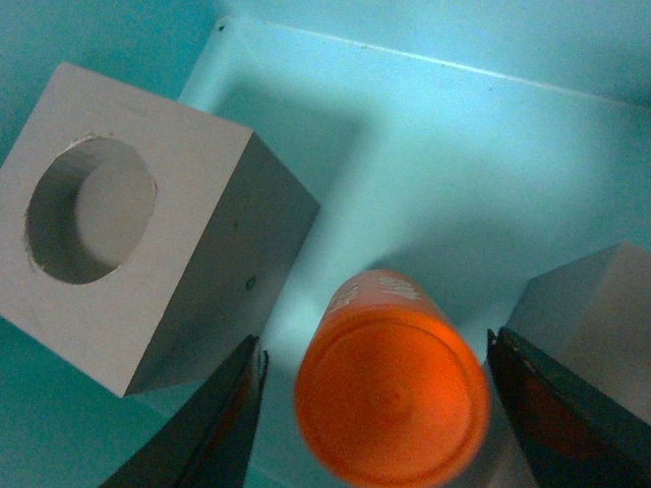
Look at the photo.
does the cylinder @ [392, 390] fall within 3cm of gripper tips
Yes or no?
Yes.

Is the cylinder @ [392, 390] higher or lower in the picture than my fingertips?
Lower.

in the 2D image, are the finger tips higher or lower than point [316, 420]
Higher.

